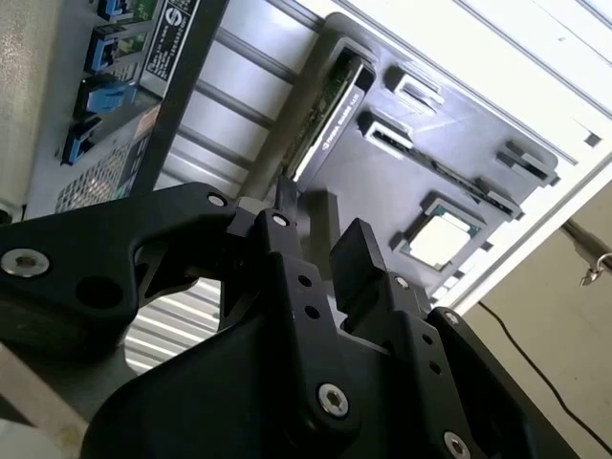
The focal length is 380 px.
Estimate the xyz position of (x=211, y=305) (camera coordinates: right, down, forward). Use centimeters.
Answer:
(-9.9, 8.2, 40.1)

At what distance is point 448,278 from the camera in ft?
1.232

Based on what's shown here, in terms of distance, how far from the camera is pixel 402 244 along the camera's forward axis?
1.091 ft

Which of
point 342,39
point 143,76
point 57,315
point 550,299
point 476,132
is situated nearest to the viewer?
point 57,315

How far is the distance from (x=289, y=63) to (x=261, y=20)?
33 millimetres

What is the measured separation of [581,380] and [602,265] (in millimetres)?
1712

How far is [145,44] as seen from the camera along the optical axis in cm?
24.4

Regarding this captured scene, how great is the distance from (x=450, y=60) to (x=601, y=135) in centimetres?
14.2

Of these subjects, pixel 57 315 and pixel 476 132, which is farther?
pixel 476 132

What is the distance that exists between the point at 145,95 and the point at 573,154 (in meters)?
0.335

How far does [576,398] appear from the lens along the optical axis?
181.3 cm

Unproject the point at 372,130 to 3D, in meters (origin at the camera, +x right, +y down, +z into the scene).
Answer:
(0.048, -0.070, 0.268)

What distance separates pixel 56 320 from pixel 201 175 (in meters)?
0.273

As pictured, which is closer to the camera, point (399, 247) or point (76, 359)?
point (76, 359)

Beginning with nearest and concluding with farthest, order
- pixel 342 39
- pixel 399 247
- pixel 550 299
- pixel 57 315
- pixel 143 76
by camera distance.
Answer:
1. pixel 57 315
2. pixel 342 39
3. pixel 143 76
4. pixel 399 247
5. pixel 550 299

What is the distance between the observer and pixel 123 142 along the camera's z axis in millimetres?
228

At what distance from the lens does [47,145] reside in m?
0.137

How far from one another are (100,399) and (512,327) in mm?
1781

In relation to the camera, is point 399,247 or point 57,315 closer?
point 57,315

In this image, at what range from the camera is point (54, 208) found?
0.170 metres

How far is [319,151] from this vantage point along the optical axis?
0.740 ft

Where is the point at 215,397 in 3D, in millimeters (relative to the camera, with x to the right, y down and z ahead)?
(-14, 27, 61)

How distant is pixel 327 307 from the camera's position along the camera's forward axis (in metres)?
0.083
